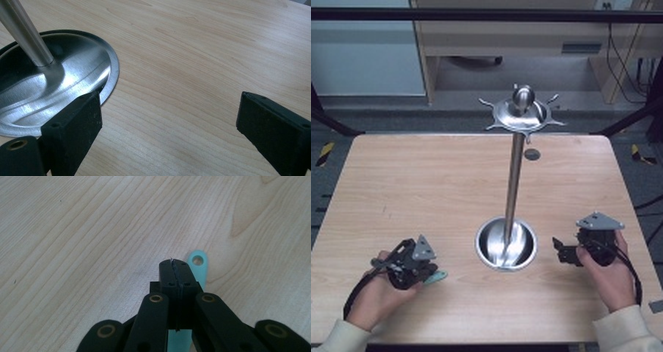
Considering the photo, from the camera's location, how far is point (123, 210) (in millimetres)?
138

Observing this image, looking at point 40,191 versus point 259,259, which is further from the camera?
point 40,191

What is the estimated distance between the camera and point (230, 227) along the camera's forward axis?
0.123m

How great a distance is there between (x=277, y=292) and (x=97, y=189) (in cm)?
16.8

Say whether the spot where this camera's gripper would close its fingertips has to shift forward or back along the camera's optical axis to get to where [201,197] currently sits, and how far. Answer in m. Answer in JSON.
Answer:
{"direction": "forward", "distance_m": 0.020}

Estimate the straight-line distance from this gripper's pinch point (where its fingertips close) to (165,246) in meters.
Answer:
0.025

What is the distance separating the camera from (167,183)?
140mm

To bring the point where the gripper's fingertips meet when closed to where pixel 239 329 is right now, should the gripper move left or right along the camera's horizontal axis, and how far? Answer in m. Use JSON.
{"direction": "right", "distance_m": 0.019}

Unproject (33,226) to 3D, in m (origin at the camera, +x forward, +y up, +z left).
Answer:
(0.143, 0.034, 0.111)

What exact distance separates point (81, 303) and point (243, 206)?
14.8 cm

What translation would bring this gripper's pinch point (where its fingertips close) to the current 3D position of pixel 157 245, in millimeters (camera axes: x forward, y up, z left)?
(13, 22, 8)

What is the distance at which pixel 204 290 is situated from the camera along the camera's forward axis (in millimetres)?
113

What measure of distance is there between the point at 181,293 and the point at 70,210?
12.8 centimetres

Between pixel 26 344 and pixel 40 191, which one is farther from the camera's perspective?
pixel 40 191

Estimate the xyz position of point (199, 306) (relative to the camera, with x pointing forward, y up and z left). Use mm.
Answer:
(66, -18, -18)

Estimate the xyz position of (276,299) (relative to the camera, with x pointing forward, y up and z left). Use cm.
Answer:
(10.6, -2.4, -8.2)

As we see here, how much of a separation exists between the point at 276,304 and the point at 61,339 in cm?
15.2

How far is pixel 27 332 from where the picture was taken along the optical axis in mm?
119

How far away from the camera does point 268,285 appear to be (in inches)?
4.31

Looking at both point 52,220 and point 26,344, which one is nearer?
point 26,344

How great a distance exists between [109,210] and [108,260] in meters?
0.045

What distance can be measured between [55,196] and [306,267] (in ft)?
0.703

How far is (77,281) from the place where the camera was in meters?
0.125

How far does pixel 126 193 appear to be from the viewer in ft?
0.466

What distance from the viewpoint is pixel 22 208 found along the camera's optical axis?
150mm
